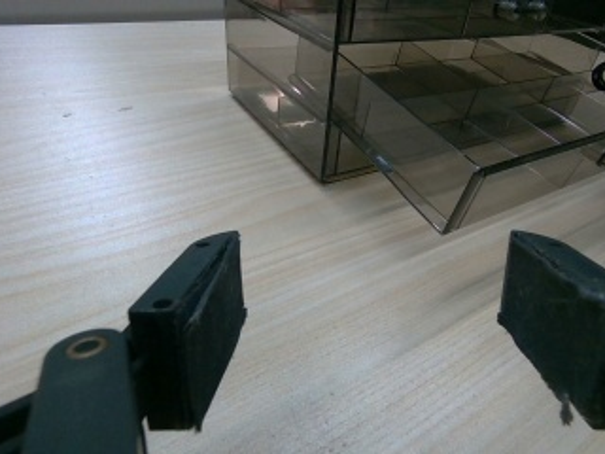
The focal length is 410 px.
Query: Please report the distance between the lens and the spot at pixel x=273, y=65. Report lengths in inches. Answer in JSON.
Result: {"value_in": 10.0}
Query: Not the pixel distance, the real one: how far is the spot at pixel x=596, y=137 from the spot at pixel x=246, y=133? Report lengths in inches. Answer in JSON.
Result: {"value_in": 8.2}
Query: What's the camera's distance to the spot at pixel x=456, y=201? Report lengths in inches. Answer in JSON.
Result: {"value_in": 6.4}
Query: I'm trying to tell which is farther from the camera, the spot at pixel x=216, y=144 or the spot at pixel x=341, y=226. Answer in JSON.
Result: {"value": "spot at pixel x=216, y=144"}
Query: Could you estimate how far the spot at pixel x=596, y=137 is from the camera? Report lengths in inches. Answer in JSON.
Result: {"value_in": 7.5}
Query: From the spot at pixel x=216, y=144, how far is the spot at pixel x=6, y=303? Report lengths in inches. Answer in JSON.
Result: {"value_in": 5.7}
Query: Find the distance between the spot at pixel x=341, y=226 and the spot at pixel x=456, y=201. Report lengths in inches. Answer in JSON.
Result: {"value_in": 2.7}
